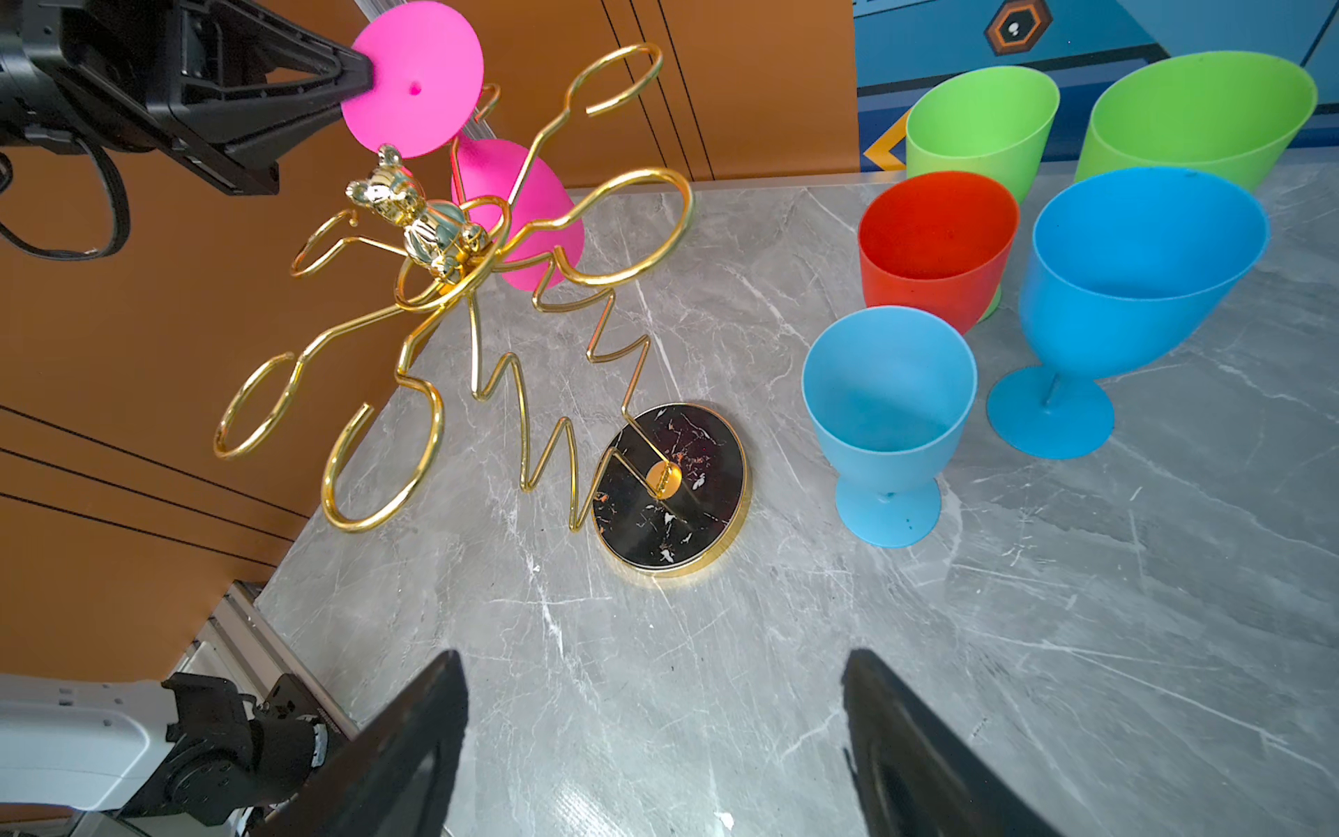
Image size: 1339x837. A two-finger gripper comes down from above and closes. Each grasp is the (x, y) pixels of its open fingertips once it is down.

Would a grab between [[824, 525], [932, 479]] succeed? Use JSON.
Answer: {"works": false, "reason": "finger_hits_object"}

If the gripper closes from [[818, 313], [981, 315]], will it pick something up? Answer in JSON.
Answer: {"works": false, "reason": "misses"}

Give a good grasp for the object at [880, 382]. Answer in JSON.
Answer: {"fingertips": [[809, 437], [970, 438]]}

